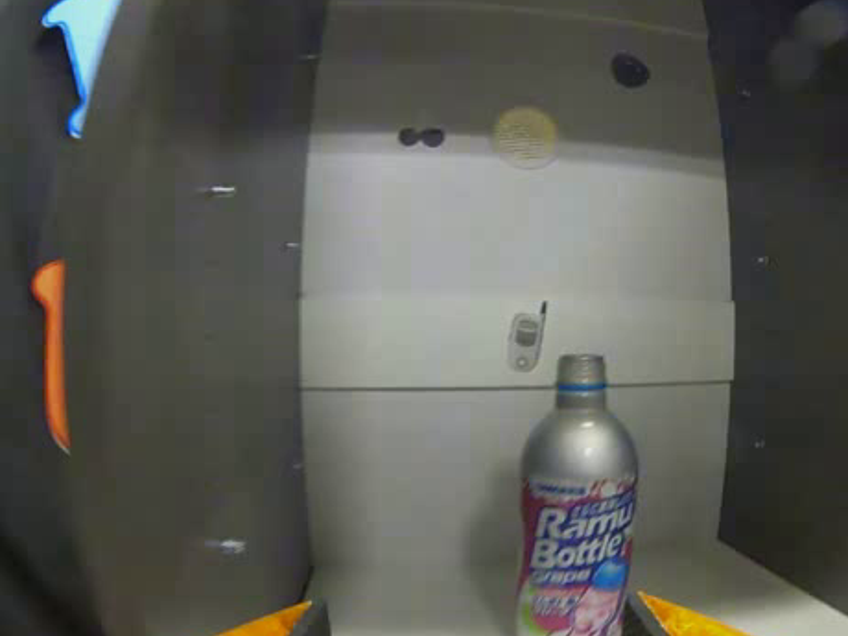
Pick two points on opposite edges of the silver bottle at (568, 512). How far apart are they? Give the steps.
True size ≈ 5.3 cm
Edge pixels: (521, 510), (634, 516)
Apparent size = √((634 - 521)² + (516 - 510)²) = 113 px
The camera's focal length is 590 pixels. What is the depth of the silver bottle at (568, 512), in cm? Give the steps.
Depth = focal length × true size / apparent size = 590 × 5.3 / 113 = 27.7 cm
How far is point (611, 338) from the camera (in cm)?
42.7
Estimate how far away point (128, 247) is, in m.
0.14
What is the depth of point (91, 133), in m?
0.12
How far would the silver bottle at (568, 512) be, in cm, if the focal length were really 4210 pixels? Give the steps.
Depth = focal length × true size / apparent size = 4210 × 5.3 / 113 = 197.5 cm
